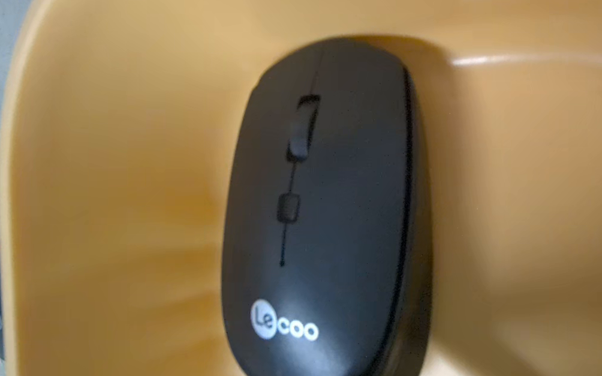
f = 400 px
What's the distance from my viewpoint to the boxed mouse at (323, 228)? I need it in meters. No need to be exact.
0.10 meters
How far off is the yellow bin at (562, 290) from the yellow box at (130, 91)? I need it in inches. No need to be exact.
5 inches
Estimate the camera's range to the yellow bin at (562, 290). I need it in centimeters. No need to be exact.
9 centimeters
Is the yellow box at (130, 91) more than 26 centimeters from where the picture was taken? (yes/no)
No
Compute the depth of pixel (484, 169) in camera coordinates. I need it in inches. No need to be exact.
4 inches
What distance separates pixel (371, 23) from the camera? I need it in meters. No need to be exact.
0.10 meters
